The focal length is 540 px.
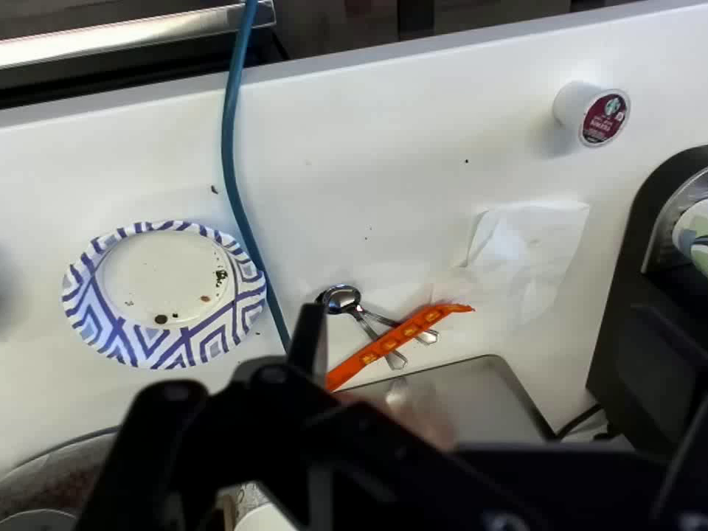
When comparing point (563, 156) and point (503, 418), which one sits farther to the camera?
point (503, 418)

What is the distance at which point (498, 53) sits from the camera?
42.5 cm

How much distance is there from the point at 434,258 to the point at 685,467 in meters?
0.452

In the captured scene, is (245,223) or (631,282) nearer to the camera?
(245,223)

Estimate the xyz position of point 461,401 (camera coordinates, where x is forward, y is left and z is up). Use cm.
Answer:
(58.7, -11.7, -14.9)

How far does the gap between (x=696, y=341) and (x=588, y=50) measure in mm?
289

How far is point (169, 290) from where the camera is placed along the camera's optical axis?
473 millimetres

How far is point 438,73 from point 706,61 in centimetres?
26.0

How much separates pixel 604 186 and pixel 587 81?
118 mm

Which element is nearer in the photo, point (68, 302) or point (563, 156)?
point (68, 302)

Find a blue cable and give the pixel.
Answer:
(228, 149)

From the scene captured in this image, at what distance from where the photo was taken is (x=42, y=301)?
1.468ft

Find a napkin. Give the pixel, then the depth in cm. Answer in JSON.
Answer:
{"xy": [526, 250], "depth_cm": 54.7}

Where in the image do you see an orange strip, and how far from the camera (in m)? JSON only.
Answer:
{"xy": [402, 335], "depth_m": 0.561}

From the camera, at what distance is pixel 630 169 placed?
20.84 inches

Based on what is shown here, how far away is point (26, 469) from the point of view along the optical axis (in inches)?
20.95

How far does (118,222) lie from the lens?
426mm

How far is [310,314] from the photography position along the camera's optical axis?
0.147 m

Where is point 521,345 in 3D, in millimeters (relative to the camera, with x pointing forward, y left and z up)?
(642, -201, -96)

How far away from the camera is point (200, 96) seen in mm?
390
